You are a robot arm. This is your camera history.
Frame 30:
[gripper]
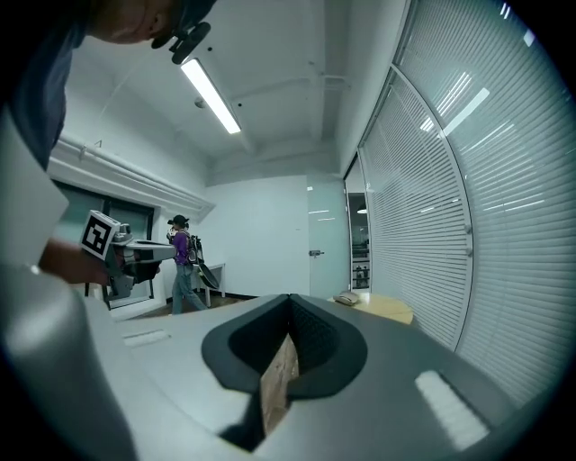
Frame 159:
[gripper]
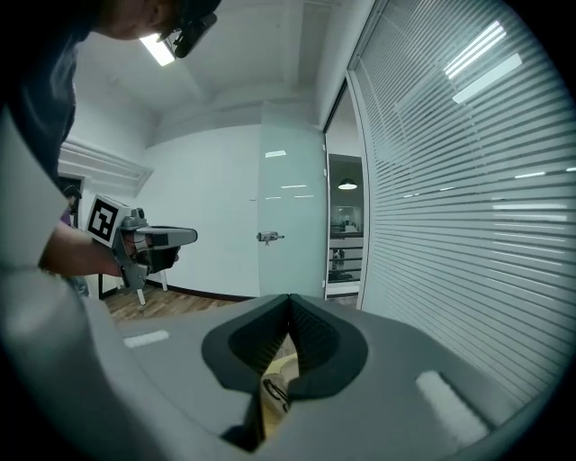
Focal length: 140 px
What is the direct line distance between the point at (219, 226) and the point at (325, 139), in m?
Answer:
Roughly 1.75 m
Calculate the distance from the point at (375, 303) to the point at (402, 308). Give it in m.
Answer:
Roughly 0.19 m
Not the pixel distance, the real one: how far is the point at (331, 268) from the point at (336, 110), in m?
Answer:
Roughly 2.01 m
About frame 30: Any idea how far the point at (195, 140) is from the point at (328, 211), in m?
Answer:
Roughly 3.08 m
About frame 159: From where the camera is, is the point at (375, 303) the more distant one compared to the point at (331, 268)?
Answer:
No
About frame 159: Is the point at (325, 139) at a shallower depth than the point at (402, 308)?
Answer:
No
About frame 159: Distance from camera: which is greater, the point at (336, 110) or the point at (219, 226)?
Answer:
The point at (219, 226)
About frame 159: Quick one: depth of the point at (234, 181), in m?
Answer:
Roughly 1.61 m
